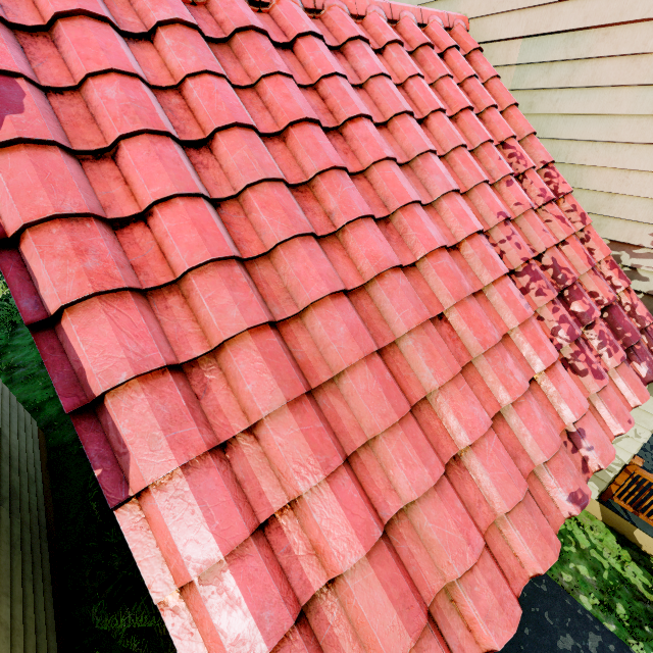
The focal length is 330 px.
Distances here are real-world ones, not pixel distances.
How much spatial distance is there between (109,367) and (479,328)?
92.7 inches

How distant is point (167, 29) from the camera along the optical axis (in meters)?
2.14

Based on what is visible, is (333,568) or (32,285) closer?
(32,285)

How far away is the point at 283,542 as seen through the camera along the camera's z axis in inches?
62.1

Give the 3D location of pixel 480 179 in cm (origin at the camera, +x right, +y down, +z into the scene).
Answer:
(145, -139, 309)

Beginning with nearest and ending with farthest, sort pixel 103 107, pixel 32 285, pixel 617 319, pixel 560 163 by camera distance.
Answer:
pixel 32 285 → pixel 103 107 → pixel 617 319 → pixel 560 163

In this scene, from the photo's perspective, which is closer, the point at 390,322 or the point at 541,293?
the point at 390,322

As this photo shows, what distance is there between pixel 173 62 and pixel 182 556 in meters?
2.77

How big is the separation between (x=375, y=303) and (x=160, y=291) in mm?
1320

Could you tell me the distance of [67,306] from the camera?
144cm

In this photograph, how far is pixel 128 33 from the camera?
6.81 ft

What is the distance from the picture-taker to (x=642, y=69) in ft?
10.6

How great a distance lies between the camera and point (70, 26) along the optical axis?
6.10 ft

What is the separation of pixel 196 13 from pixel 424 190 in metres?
2.17

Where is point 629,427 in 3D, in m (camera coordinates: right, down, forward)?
(2.68, 0.89, 2.90)

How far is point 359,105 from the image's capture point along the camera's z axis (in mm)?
2670

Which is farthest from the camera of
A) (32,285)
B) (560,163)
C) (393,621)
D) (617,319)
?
(560,163)

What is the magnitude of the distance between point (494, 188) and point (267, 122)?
7.80ft

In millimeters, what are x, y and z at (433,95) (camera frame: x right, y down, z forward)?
(1045, -2266, 3201)

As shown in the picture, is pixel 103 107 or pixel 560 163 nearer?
pixel 103 107

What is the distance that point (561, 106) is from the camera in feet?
12.4

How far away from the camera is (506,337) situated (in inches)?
108

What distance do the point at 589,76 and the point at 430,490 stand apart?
457cm
